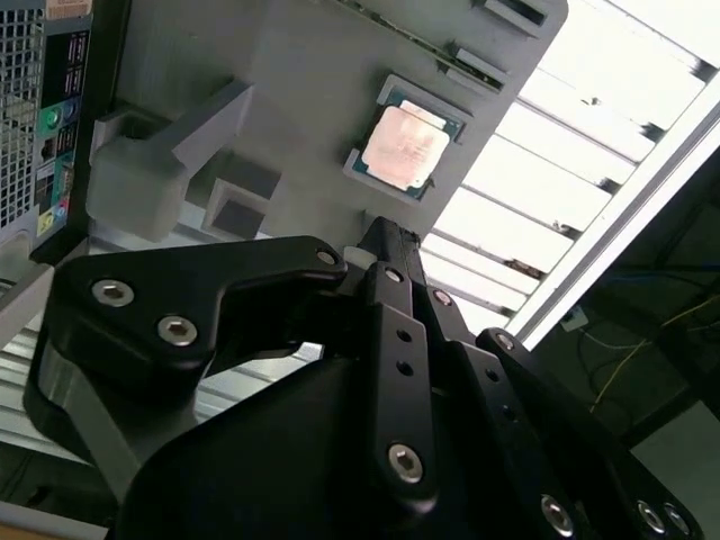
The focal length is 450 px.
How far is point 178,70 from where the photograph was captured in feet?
0.847

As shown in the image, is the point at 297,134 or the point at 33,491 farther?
the point at 33,491

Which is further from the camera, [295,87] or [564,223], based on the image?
[564,223]

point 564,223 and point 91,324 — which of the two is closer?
point 91,324

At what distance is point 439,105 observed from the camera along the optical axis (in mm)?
256

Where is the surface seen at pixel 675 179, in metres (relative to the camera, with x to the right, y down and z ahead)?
(0.210, -0.059, 0.292)

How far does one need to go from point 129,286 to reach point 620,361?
1.698m

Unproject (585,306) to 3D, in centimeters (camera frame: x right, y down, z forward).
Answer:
(68.1, 11.7, 132.8)

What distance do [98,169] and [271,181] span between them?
13.8 centimetres

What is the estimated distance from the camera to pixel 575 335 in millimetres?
1409

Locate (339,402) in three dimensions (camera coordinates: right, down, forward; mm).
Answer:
(-3, 24, 78)

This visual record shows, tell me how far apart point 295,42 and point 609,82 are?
7.37 inches

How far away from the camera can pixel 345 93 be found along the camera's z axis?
10.39 inches

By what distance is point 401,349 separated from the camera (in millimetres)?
88

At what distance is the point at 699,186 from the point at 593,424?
131.6cm

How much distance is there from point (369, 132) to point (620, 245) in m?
0.202

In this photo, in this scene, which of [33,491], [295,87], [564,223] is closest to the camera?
[295,87]

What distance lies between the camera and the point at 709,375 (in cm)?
130.2

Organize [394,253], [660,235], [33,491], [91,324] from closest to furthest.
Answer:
[91,324]
[394,253]
[660,235]
[33,491]

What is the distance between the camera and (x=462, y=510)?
0.067 metres

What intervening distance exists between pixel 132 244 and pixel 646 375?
5.575 ft

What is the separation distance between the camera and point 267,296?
3.85 inches

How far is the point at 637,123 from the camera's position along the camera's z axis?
0.276m
